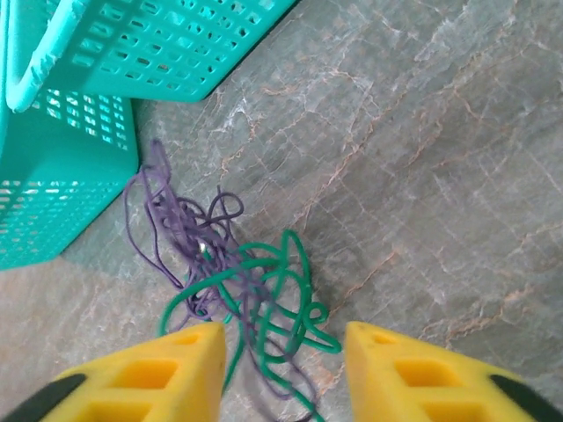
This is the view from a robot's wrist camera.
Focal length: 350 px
gripper to the teal basket @ x=169, y=50 move?? left right up down fwd back
Options: right by 3 inches, then down by 3 inches, then forward by 5 inches | left by 3 inches, then down by 3 inches, then forward by 5 inches | right by 3 inches, then up by 3 inches, then forward by 5 inches | left by 3 inches, then up by 3 inches, then forward by 5 inches
left by 3 inches, then up by 3 inches, then forward by 5 inches
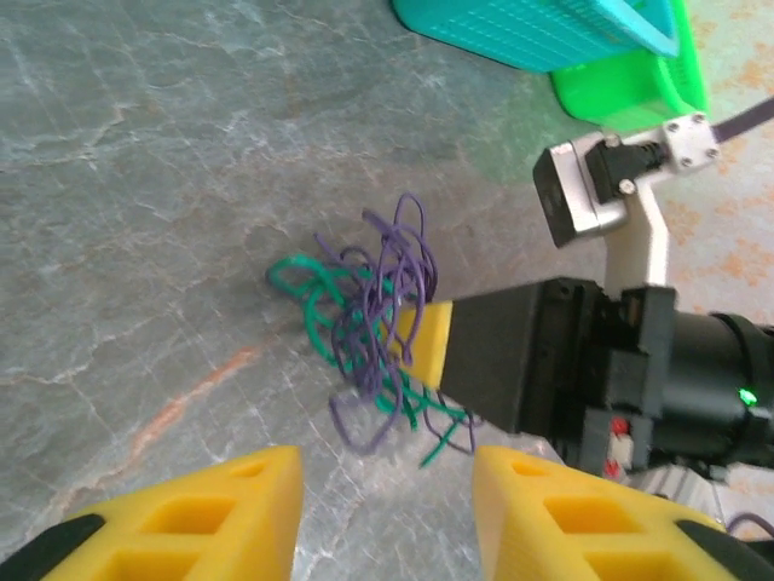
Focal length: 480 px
gripper to the teal basket @ x=533, y=35 move?? left right up down fwd back
Options: left by 4 inches, then down by 3 inches, then forward by 11 inches | right by 4 inches, then down by 3 inches, then forward by 11 inches | right by 4 inches, then up by 3 inches, then forward by 11 inches | left by 4 inches, then up by 3 inches, then forward by 11 inches
right by 4 inches, then up by 3 inches, then forward by 11 inches
